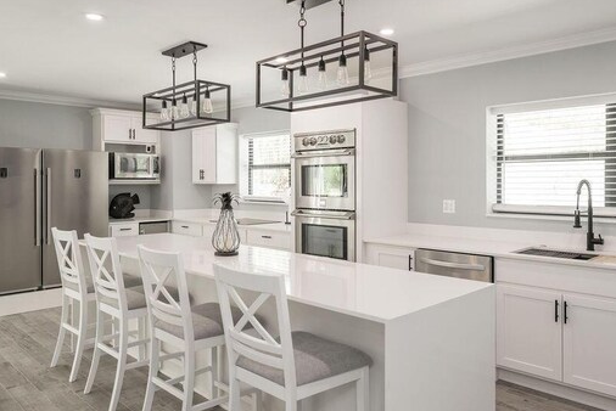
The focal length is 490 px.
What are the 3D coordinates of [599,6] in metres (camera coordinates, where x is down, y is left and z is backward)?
(-1.19, -1.74, -2.82)

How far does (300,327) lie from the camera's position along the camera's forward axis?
253 cm

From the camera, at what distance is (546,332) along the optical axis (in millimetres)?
3135

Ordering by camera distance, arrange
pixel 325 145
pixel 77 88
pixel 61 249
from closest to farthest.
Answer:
pixel 61 249, pixel 325 145, pixel 77 88

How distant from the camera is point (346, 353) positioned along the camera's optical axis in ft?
6.82

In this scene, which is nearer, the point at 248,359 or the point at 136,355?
the point at 248,359

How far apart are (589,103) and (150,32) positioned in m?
3.17

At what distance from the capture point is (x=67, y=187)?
18.5 feet

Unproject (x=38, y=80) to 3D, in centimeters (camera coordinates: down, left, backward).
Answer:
(-129, 277, -518)

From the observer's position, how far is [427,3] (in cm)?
283

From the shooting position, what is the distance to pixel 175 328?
8.67ft

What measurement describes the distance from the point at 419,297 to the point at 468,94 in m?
2.58

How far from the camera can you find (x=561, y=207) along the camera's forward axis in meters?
3.67

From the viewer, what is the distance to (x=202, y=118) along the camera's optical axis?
11.4 ft

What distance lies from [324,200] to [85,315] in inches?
81.4

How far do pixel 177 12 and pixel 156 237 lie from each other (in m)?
1.88

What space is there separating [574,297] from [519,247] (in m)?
0.65

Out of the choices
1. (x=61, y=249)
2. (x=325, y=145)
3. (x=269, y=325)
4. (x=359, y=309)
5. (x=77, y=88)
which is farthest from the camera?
(x=77, y=88)

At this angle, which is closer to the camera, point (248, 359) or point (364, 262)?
point (248, 359)

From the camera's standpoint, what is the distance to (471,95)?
13.3 ft

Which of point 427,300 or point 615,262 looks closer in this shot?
point 427,300

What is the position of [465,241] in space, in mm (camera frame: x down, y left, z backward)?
(289, -1276, -3958)

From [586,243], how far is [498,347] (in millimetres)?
979
